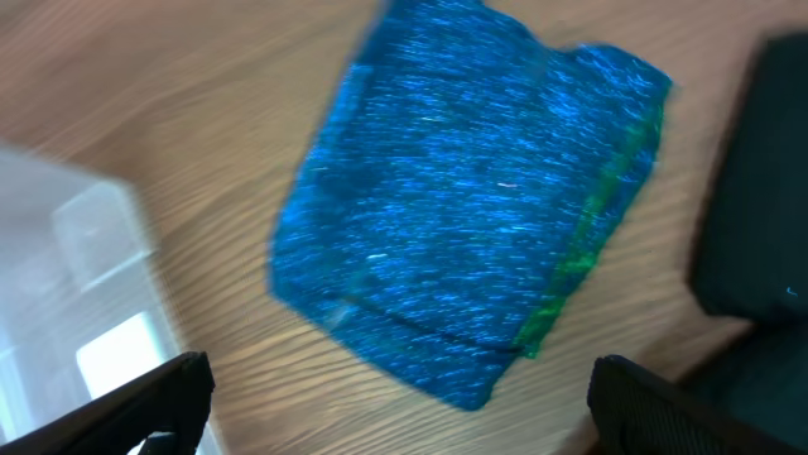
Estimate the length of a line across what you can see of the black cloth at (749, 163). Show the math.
True size ≈ 14.4 cm
Edge pixels: (749, 77), (749, 317)
Size in pixels = 317 − 77 = 240 px
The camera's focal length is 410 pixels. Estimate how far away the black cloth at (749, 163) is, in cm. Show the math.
Distance = focal length × true size / size in pixels = 410 × 14.4 / 240 = 24.6 cm
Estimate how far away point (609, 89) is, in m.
0.241
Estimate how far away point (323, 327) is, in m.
0.287
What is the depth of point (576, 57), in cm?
25.0
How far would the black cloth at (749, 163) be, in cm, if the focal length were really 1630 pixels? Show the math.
Distance = focal length × true size / size in pixels = 1630 × 14.4 / 240 = 97.8 cm
